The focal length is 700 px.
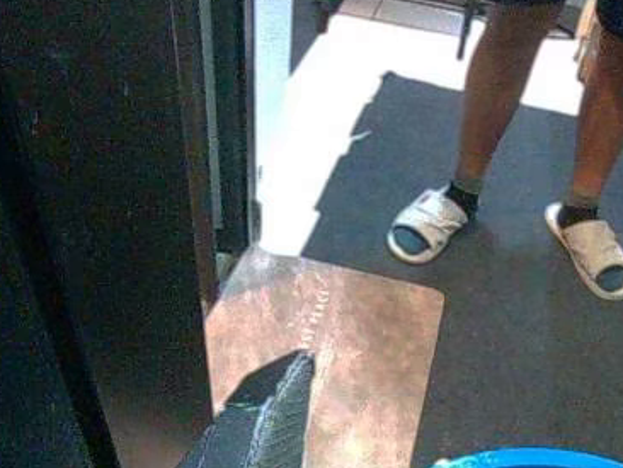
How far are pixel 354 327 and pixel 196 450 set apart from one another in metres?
1.07

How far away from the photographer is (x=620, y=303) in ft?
4.05

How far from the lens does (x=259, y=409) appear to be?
0.09 metres

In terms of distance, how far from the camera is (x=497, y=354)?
1.11 m

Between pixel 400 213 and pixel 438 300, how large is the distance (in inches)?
9.46

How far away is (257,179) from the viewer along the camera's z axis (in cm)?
124.0

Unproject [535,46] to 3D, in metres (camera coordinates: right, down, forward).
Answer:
(0.365, -0.304, 1.121)

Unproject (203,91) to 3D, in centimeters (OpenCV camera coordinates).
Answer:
(-14.6, -19.5, 99.9)

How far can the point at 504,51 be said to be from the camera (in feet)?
3.70

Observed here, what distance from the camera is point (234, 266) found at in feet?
4.07

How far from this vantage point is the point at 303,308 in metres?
1.17

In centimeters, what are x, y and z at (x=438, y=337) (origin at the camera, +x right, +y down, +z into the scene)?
(21.2, 17.4, 113.4)

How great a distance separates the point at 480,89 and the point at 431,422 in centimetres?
57.1

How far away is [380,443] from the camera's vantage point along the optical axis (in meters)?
0.98

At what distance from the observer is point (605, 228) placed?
1.29m

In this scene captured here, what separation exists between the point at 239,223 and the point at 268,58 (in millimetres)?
280
